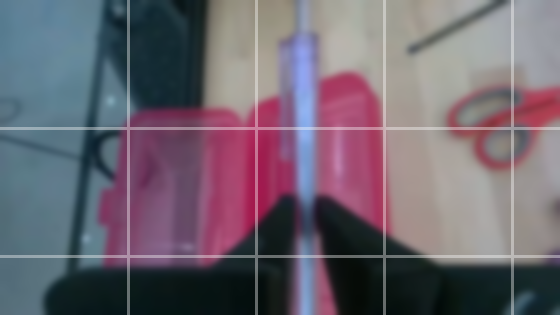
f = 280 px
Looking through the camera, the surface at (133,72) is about seven hundred forty-four millimetres away.
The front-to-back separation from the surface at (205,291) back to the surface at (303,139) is sixty-one millimetres.
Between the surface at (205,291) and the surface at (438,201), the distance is two hundred seventy-nine millimetres.
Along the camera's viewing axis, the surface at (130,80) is seven hundred forty-one millimetres out.
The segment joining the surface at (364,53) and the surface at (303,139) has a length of two hundred sixty-one millimetres.
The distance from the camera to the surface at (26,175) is one thousand five hundred forty-four millimetres.
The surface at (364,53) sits three hundred seventeen millimetres from the camera.
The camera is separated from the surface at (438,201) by two hundred sixty-six millimetres.
